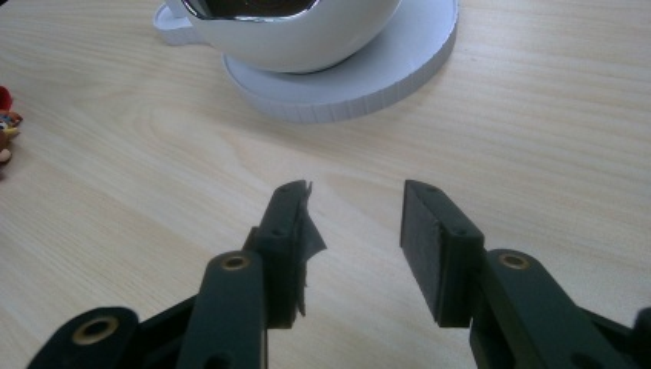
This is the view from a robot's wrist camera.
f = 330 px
Input: how far away is the white bowl stand at column 361, row 69 from the camera in this shot
Use cm. Answer in JSON.
Output: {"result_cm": 20.2}
Input: What is the true 3D distance from the white bowl stand at column 361, row 69 to the surface at column 102, row 49, in cm? Answer in JSON.
Output: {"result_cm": 26.7}
Input: Say the depth of the surface at column 102, row 49. Use cm. Answer in JSON.
Output: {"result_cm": 31.5}
Input: If I drew a straight line from the surface at column 160, row 145 to the surface at column 390, row 271, how long would it be, in cm? Answer in JSON.
Output: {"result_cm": 17.6}
Input: What depth does the camera see the surface at column 452, row 289 at, in cm? Answer in JSON.
Output: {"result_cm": 7.6}
